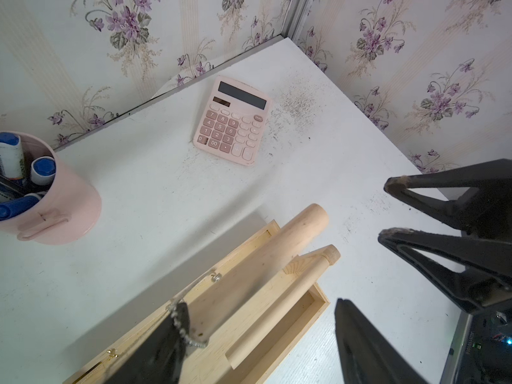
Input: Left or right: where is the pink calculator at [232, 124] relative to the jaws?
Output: left
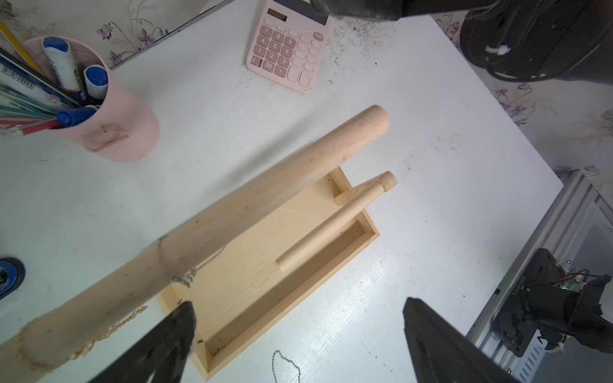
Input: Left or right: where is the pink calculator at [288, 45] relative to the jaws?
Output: left
